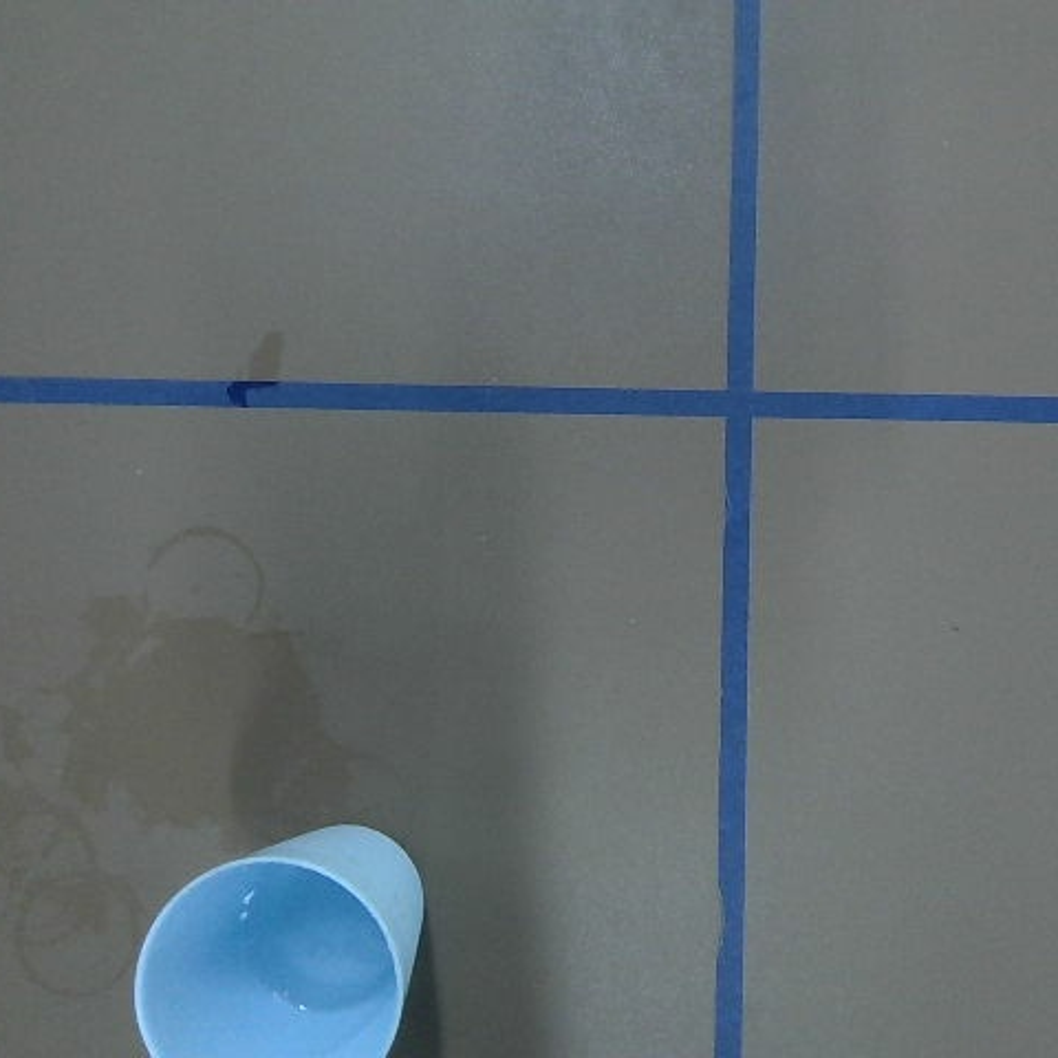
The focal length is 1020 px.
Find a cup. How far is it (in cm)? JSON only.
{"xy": [281, 957], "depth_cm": 36.1}
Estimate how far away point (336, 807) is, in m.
0.377
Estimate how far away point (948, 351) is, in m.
0.386
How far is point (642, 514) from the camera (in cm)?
38.2
